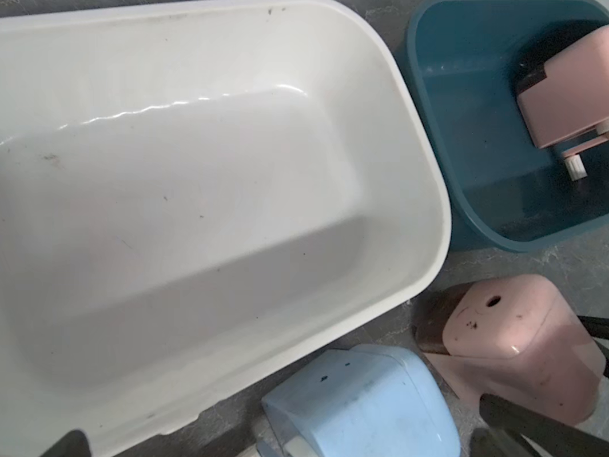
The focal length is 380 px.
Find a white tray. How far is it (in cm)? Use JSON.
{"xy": [147, 193], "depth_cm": 22.0}
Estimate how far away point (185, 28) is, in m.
0.19
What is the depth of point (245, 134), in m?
0.25
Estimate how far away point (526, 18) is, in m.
0.30
